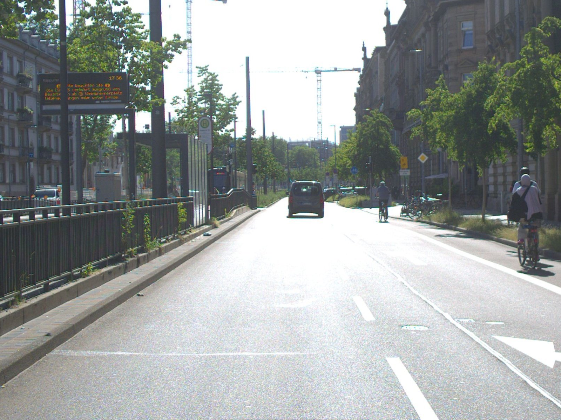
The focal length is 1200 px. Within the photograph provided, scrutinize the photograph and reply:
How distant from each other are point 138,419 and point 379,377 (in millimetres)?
2479

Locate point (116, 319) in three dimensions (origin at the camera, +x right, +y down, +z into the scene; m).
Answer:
(-1.86, 1.23, 13.66)

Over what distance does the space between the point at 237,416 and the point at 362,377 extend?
76.8 inches

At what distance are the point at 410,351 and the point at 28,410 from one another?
4.28 metres

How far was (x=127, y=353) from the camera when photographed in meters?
11.1

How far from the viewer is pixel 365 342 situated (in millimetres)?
11928

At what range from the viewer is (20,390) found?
351 inches

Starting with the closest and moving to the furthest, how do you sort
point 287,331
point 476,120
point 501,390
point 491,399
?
1. point 491,399
2. point 501,390
3. point 287,331
4. point 476,120

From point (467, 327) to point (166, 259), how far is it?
1072cm

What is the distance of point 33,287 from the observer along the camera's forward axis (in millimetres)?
12402

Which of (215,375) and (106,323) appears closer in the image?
(215,375)

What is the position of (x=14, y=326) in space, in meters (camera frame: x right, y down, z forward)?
(-2.47, 1.07, 11.16)

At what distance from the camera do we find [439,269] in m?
22.1

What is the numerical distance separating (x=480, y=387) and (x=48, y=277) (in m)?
5.69

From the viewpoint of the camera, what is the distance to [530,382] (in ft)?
31.7

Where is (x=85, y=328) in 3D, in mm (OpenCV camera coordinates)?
(-1967, 1183, 12106)

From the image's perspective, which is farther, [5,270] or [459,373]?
[5,270]

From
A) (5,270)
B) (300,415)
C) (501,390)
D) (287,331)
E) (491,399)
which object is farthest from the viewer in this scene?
(287,331)

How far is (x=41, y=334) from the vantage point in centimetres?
1140

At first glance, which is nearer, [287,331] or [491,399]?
[491,399]

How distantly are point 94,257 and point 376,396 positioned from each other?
7953mm

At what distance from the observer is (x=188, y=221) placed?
28.7 m

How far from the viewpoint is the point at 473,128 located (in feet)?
141
